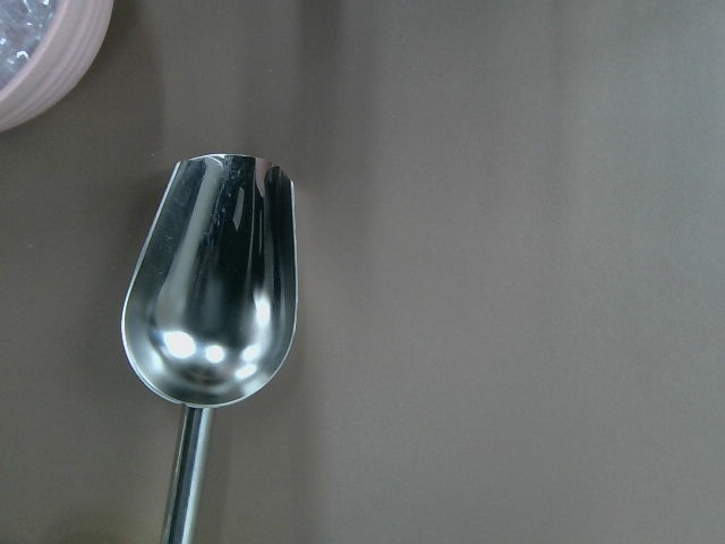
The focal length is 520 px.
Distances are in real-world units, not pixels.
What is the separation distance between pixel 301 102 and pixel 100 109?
0.409 ft

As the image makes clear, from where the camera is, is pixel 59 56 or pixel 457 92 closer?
pixel 59 56

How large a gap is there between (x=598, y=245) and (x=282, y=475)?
24.8 cm

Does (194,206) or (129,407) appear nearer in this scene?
(194,206)

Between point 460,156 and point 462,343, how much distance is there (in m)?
0.116

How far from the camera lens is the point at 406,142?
0.317 metres

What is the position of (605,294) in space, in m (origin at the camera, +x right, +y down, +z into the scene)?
(0.149, 0.015, 0.323)

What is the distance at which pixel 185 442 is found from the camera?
11.57 inches

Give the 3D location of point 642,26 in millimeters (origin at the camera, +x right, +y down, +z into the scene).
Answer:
(163, -143, 306)

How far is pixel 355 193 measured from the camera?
1.055 ft

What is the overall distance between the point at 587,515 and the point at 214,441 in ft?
0.807

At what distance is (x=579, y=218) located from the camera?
0.319 metres

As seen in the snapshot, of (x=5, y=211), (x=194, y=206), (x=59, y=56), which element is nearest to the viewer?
(x=59, y=56)

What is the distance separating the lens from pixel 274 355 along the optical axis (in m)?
0.295

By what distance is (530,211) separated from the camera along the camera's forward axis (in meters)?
0.319

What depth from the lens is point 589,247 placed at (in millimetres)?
320

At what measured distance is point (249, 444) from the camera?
341 millimetres
